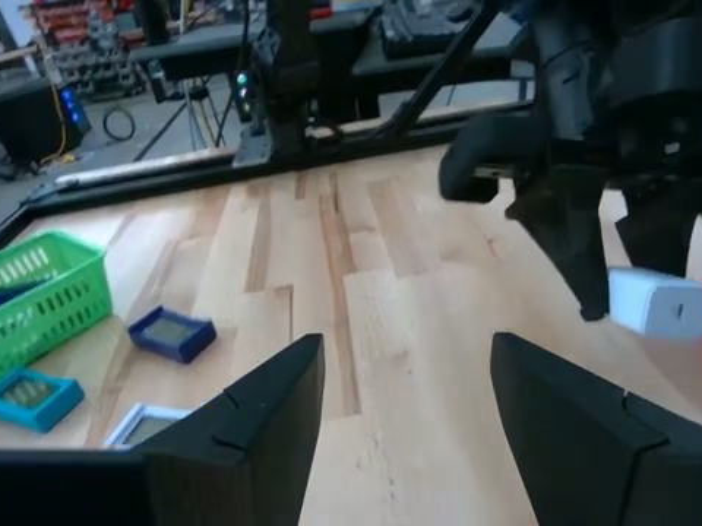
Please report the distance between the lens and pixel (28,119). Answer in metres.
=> Close to 3.718 metres.
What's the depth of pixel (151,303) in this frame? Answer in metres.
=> That's 0.420 metres.
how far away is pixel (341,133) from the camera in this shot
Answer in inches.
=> Around 25.9 inches.
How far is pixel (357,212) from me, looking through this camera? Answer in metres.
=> About 0.507 metres from the camera.
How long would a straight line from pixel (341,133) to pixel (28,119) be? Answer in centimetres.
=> About 404.1 centimetres apart.
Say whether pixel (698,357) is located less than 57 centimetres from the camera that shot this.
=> yep
